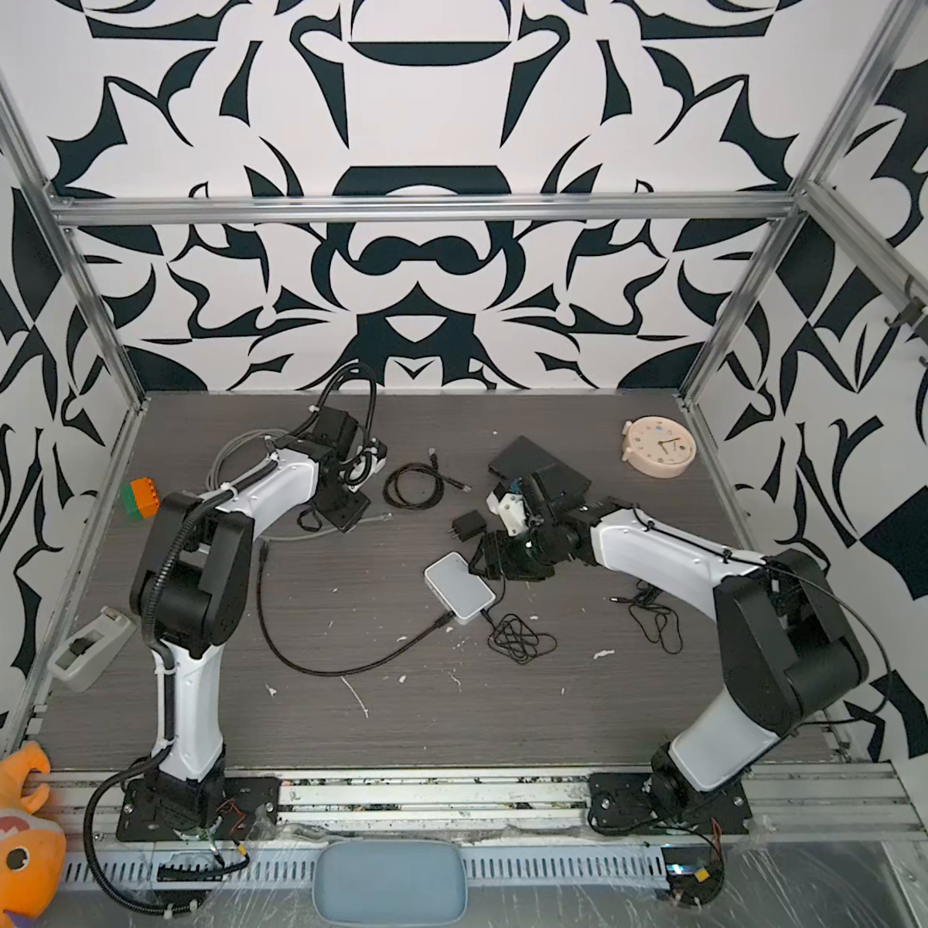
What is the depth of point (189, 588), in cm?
53.7
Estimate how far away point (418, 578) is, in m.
0.965
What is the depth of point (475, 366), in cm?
124.8
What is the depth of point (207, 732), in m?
0.626
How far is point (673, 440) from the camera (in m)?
1.132
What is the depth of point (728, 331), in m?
1.144
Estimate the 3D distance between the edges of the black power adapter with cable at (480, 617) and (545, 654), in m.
0.111
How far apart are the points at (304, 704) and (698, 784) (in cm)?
50.4
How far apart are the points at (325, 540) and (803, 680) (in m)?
0.710
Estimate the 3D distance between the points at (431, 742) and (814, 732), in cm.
54.2
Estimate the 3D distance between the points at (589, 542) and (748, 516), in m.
0.627
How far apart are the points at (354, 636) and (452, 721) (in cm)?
18.9
